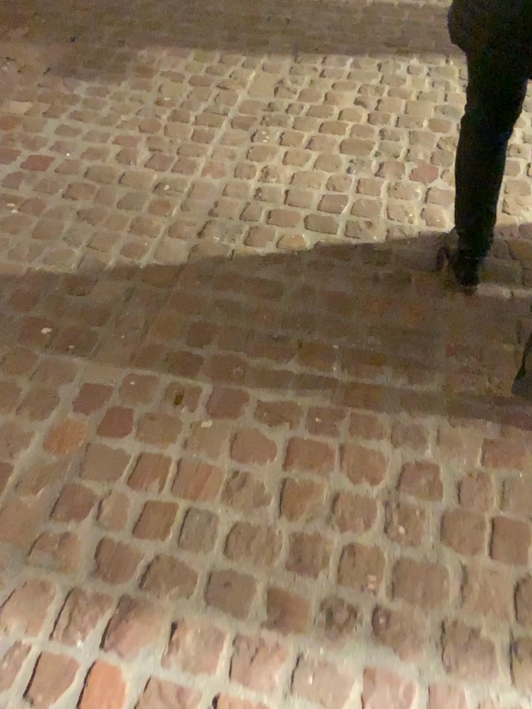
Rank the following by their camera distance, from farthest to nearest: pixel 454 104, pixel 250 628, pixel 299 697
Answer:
pixel 454 104, pixel 250 628, pixel 299 697

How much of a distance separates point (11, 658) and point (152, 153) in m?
1.69

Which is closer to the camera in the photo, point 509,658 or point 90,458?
point 509,658

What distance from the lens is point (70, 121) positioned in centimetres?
252

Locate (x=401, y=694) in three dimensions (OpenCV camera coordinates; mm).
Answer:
(224, 561, 1176)

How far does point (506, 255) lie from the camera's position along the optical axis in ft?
6.59

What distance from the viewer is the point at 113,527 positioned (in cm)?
139

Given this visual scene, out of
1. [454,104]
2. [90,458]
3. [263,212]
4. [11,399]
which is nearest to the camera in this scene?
[90,458]

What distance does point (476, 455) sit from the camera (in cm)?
151

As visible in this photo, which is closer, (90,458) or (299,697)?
(299,697)

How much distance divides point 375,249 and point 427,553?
0.96 meters

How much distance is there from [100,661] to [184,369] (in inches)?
27.1

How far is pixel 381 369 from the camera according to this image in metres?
1.68

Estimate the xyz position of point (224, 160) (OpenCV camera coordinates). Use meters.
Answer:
(-0.14, -0.67, 2.36)

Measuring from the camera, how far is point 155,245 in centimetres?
202

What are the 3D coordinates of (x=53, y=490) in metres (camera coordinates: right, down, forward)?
(-0.44, 0.28, 1.45)

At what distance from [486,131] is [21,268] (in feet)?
4.17

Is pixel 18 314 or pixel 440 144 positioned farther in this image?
pixel 440 144

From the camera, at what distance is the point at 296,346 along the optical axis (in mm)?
1733

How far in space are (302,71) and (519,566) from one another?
2.20 meters

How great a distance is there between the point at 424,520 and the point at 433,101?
1.83 meters

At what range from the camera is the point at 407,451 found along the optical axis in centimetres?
152

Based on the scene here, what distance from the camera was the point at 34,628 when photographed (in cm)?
126
